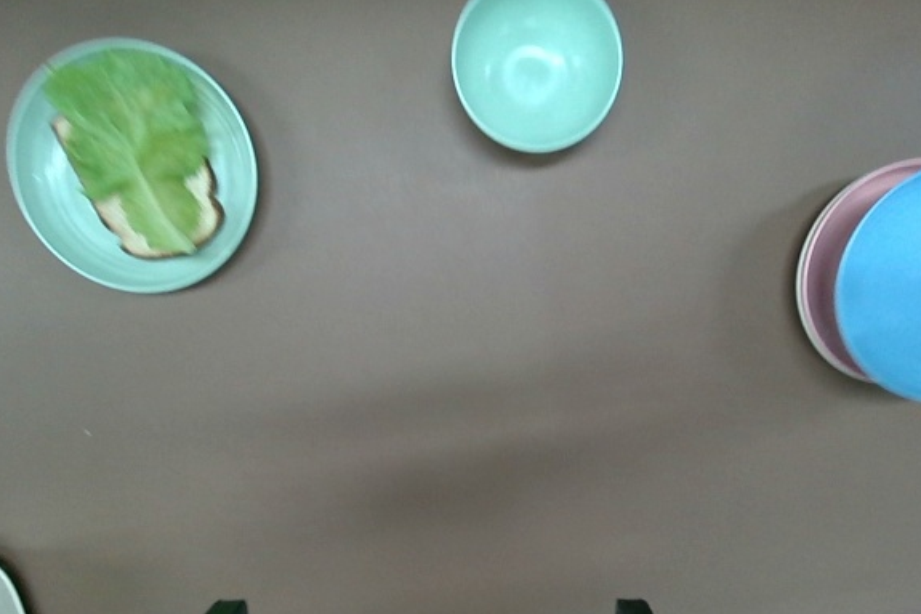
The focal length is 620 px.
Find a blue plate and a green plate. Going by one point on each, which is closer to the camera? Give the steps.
Blue plate: at (907, 290), depth ≈ 46.1 cm
Green plate: at (56, 207), depth ≈ 52.6 cm
Comparison: 46.1 < 52.6
Closer to the camera: blue plate
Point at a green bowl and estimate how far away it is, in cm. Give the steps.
Location: (537, 55)
Edges: (452, 69), (622, 69)
Size in pixels = 622 - 452 = 170 px
Actual size ≈ 13.5 cm
Distance = focal length × actual size / size in pixels = 620 × 13.5 / 170 = 49.2 cm
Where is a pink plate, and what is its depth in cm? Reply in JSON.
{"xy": [828, 236], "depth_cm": 54.4}
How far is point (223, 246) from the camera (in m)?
0.537
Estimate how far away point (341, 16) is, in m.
0.519
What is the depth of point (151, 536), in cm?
59.4
